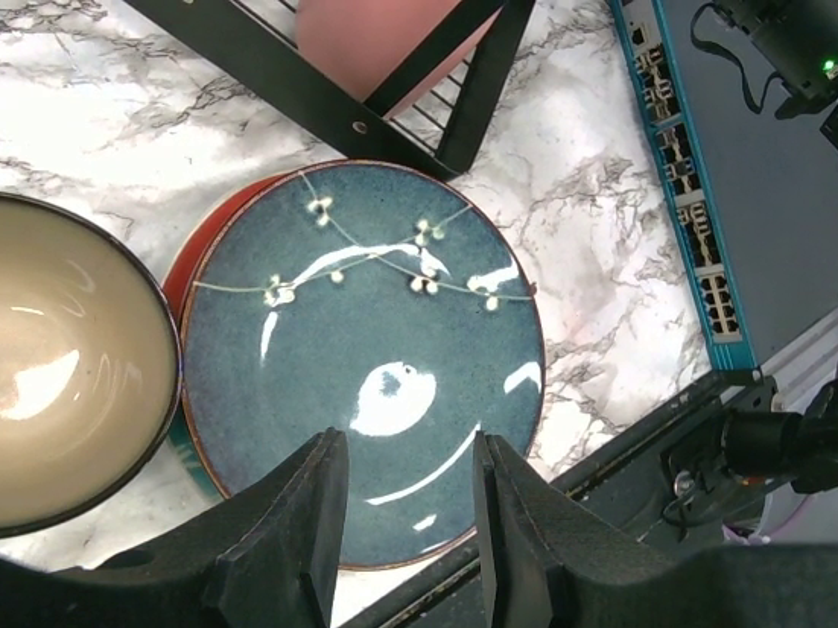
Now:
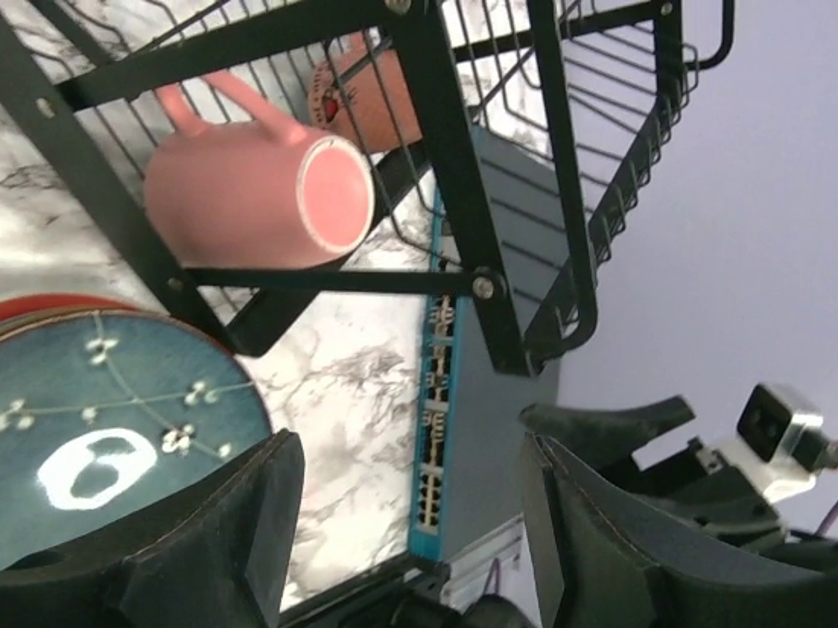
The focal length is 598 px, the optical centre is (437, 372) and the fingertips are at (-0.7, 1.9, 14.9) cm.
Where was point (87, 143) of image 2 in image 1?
[237, 14]
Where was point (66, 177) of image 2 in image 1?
[239, 75]
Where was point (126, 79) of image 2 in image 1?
out of view
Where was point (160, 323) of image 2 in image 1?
[361, 167]
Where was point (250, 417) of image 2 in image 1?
[483, 242]
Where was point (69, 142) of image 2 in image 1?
[227, 30]
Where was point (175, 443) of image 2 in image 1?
[424, 289]
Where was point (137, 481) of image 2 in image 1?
[404, 333]
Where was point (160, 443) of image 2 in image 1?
[410, 291]
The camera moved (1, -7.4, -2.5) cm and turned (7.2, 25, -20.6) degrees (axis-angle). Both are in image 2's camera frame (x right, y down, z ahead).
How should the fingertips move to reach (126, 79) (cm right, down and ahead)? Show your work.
In image 1: out of view, so can't triangulate
Depth by eye ≈ 22.4 cm
Right of the camera ≈ -11.8 cm
Down from the camera ≈ -11.1 cm
From the fingertips = (right, down, depth) - fingertips = (-11.8, -11.1, 22.4) - (-0.7, 1.9, 14.9) = (-11.1, -13.0, 7.5) cm
Would closing now pinch that exact spot? no
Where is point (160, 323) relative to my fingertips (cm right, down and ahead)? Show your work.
In image 1: (361, 167)
Lens distortion: small
Without the rotation = (361, 167) rotated by (-7.2, -25, 20.6) degrees = (154, 162)
Parallax in y = 162 - 323 = -161 px
Pixels from centre = 162 - 372 = -210 px
Depth = (focal length × move down - pixels from centre × move ahead) / parallax = (598 × (-7.4) - (-210) × (-2.5)) / (-161) = (-4425.2 - 525) / (-161) = -4950.2 / (-161) = 30.7 cm
Right of the camera ≈ -14.4 cm
Down from the camera ≈ -2.6 cm
From the fingertips = (right, down, depth) - fingertips = (-14.4, -2.6, 30.7) - (-0.7, 1.9, 14.9) = (-13.7, -4.5, 15.8) cm
Would closing now pinch that exact spot? no
